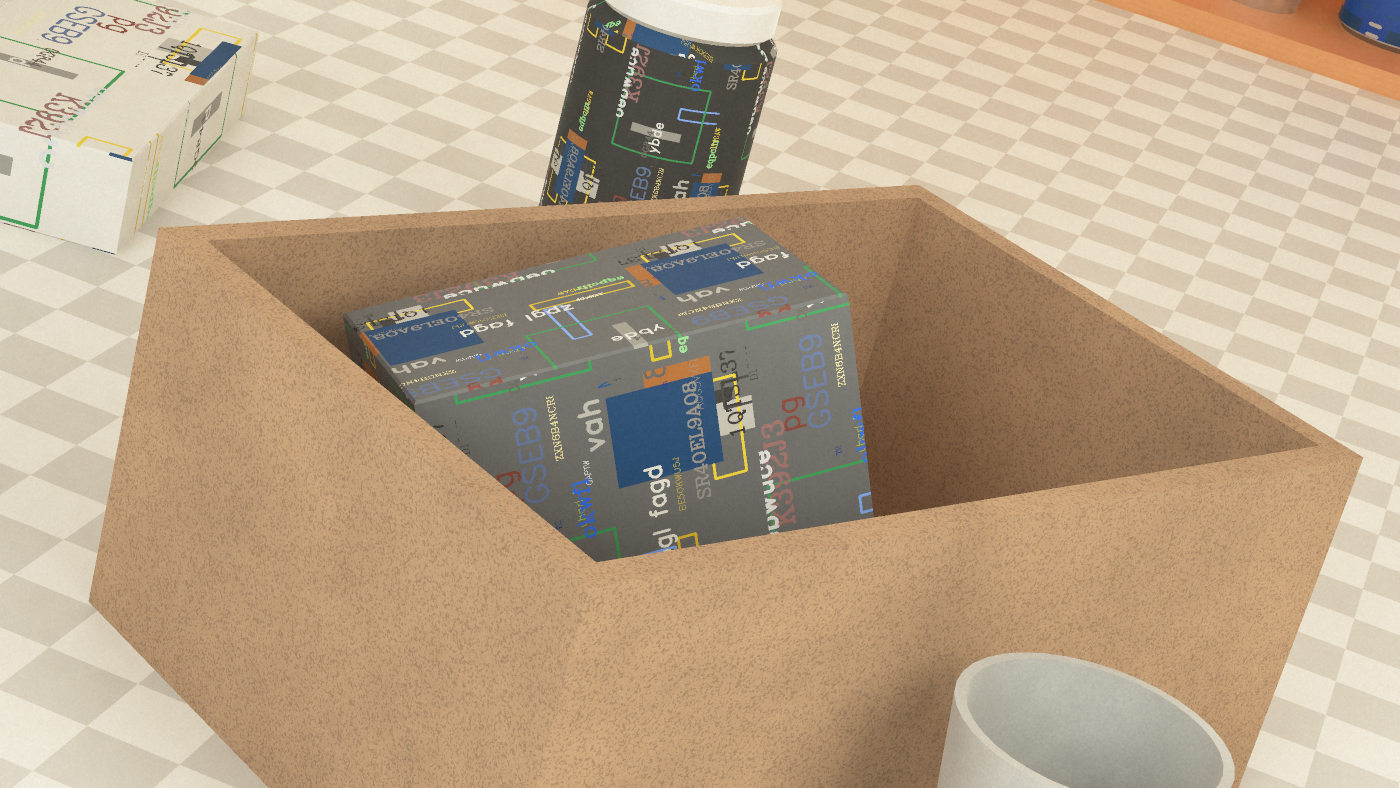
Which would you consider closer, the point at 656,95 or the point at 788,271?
the point at 788,271

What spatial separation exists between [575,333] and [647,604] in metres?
0.118

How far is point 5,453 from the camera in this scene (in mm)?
921

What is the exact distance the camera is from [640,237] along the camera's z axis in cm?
91.3

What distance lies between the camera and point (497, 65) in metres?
1.393

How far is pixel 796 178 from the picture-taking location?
135.2 cm

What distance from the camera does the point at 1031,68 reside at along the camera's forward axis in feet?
5.316

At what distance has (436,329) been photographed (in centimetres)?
80.4

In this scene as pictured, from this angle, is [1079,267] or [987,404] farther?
[1079,267]

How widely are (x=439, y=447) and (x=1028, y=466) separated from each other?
0.295 meters

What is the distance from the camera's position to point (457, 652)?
2.354 feet

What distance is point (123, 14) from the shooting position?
1207 millimetres

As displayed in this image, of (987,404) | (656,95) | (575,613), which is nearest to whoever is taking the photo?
(575,613)

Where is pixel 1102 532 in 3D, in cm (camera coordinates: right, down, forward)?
(11.1, 3.8, 80.3)

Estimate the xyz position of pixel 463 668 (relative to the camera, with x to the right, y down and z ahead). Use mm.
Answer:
(-58, 67, 716)

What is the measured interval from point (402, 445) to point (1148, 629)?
0.240 meters

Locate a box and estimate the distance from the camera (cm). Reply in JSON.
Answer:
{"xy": [642, 388], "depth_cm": 77.8}

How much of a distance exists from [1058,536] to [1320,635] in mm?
285
